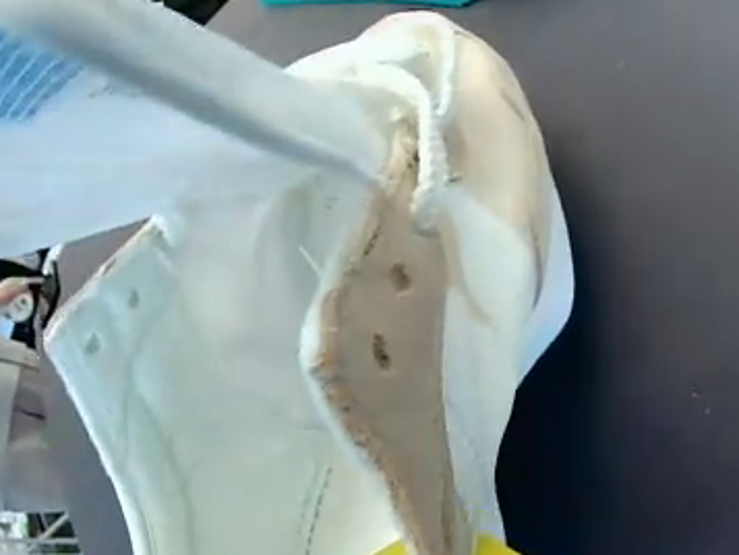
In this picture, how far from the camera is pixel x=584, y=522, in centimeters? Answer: Around 13.3 cm.
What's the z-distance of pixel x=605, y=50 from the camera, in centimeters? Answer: Around 20.7 cm.
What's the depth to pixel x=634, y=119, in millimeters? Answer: Around 183 mm.
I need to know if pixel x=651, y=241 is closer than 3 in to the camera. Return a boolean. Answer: False
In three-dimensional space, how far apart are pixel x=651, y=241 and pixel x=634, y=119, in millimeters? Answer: Looks like 72 mm.
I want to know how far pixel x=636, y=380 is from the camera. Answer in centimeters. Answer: That's 14.3 cm.
